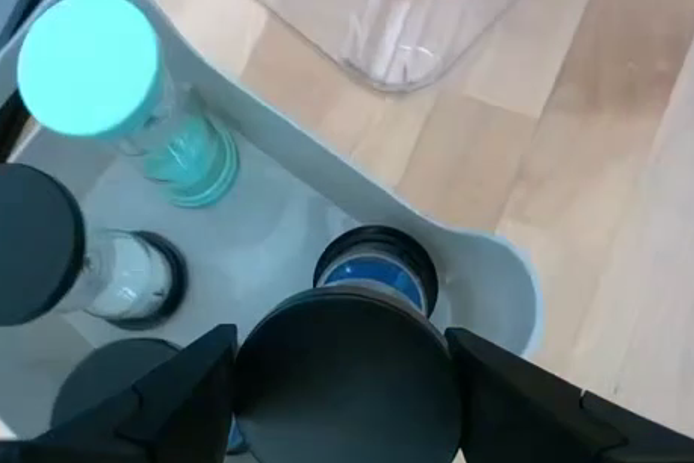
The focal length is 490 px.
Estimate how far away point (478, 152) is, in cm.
22.3
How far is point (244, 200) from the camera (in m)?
0.233
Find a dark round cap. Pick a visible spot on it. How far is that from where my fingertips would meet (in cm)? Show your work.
Where the fingertips would meet: pixel (338, 347), depth ≈ 11.0 cm
Dark round cap: pixel (5, 229), depth ≈ 13.4 cm
Ahead = object depth - fingertip depth = 13.4 - 11.0 = 2.4 cm
Right of the fingertips ≈ -9.0 cm
Down from the fingertips ≈ -2.8 cm
Total distance = √(ahead² + right² + down²) = √(2.4² + (-9.0)² + (-2.8)²) = 9.7 cm
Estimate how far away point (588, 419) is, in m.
0.066
